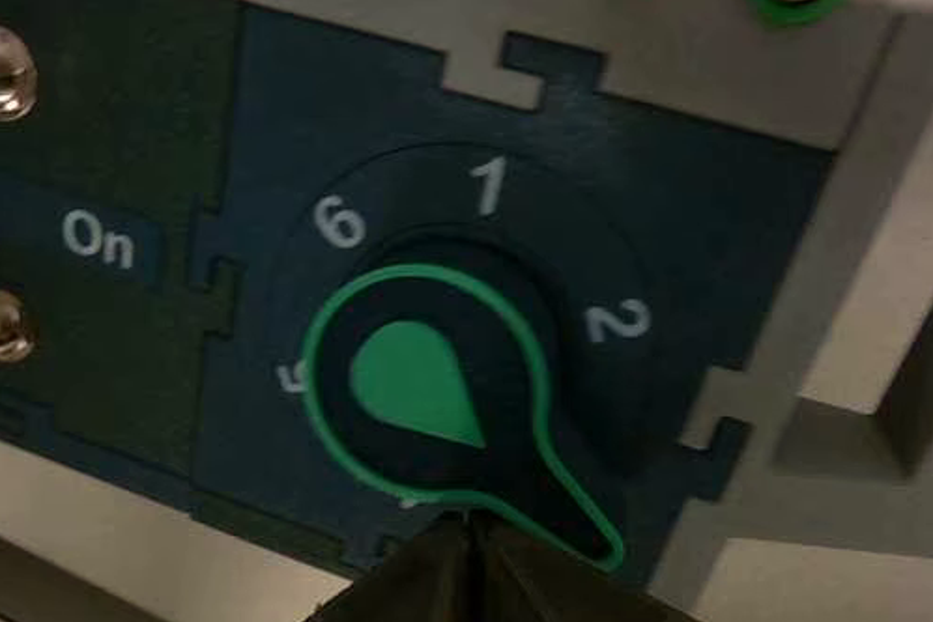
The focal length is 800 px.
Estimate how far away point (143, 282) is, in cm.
16.1
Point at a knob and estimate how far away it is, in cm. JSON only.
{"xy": [421, 389], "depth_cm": 12.8}
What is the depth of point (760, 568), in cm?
24.0
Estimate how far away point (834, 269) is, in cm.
12.3
